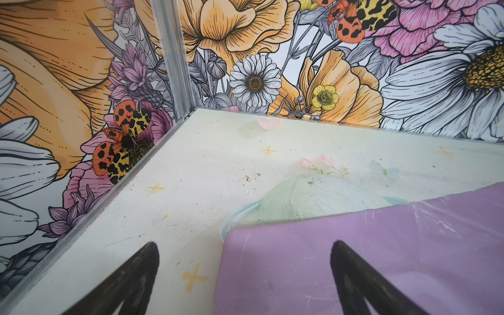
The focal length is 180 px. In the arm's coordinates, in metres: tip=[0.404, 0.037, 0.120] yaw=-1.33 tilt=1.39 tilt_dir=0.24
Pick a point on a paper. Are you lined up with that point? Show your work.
Paper: at (310, 257)
Going straight down, the gripper lands at: (243, 314)
Error right in the picture ≈ 0.073 m
Error up in the picture ≈ 0.044 m
Picture right, in the arm's axes = (cos(yaw), sin(yaw)) = (cos(-1.33), sin(-1.33)) = (0.238, -0.971)
Picture up, in the arm's axes = (-sin(yaw), cos(yaw)) = (0.971, 0.238)
Move = error right × picture right + error up × picture up = 0.073 × (0.238, -0.971) + 0.044 × (0.971, 0.238) = (0.060, -0.060) m
Target = tip + move = (0.404, 0.037) + (0.060, -0.060) = (0.464, -0.023) m
Distance to move = √(0.060² + (-0.060)²) = 0.085 m
Lined up (within 0.02 m)? 0.085 ≥ 0.02, so no
